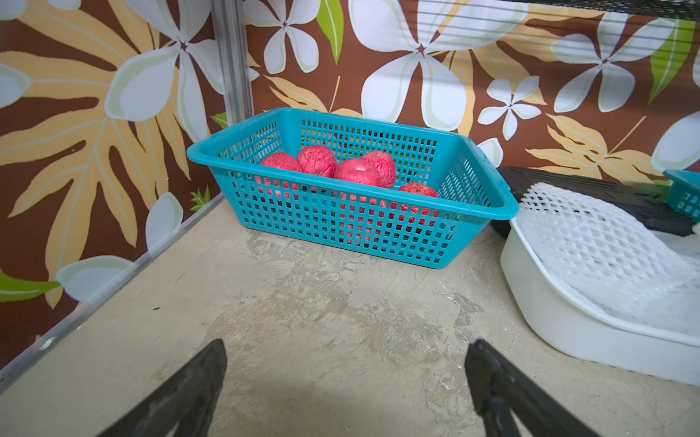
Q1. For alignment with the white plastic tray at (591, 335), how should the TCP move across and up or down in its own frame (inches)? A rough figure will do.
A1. 8 to the right, then 3 down

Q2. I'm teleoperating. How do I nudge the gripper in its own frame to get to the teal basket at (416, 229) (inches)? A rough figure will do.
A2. 3 to the right, then 2 down, then 7 forward

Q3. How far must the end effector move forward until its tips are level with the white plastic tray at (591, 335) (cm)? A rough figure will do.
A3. 8

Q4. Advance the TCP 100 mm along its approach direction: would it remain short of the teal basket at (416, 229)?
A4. Yep

